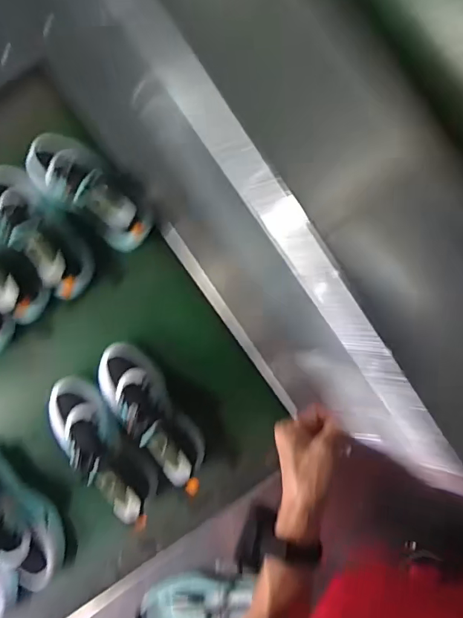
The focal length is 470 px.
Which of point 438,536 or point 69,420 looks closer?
point 438,536

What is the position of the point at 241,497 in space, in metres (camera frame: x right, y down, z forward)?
(0.016, 0.303, 0.740)

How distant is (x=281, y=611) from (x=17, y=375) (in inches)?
22.14

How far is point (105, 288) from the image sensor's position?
787 millimetres

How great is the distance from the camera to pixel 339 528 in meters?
0.69

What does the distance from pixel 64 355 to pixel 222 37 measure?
73.2 centimetres

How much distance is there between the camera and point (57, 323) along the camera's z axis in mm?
778

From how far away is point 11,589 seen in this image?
70.9 cm

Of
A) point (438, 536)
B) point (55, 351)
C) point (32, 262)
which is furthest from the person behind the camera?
point (55, 351)

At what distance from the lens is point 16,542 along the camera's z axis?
2.271ft

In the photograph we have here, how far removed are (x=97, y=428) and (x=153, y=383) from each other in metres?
0.11

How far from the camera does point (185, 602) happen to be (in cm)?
68.2

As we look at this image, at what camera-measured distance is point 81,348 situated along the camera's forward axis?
779 mm

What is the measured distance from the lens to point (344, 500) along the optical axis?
70.3 cm

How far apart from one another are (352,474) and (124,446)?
1.152 ft

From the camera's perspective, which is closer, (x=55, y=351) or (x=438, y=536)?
(x=438, y=536)

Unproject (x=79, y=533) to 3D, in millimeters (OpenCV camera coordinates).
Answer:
(-244, 361, 744)

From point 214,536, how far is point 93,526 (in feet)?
0.64

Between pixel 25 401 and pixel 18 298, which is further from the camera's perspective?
pixel 25 401

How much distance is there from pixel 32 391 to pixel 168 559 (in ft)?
1.15

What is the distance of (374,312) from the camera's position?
4.29 inches

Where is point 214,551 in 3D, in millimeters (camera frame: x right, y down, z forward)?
(-27, 380, 720)

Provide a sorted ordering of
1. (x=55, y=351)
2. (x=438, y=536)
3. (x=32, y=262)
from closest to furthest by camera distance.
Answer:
(x=438, y=536), (x=32, y=262), (x=55, y=351)
